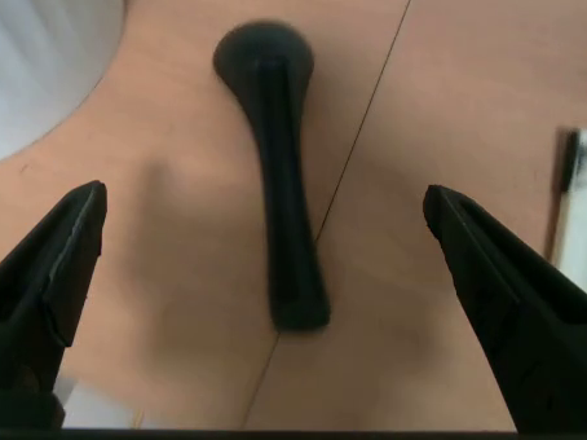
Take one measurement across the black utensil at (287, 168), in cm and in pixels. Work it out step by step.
Real size ≈ 14.4 cm
Edges: (254, 22), (323, 327)
Size in the image = √((323 - 254)² + (327 - 22)²) = 313 px
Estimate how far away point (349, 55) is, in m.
0.23
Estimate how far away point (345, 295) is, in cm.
17.6
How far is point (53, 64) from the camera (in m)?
0.18
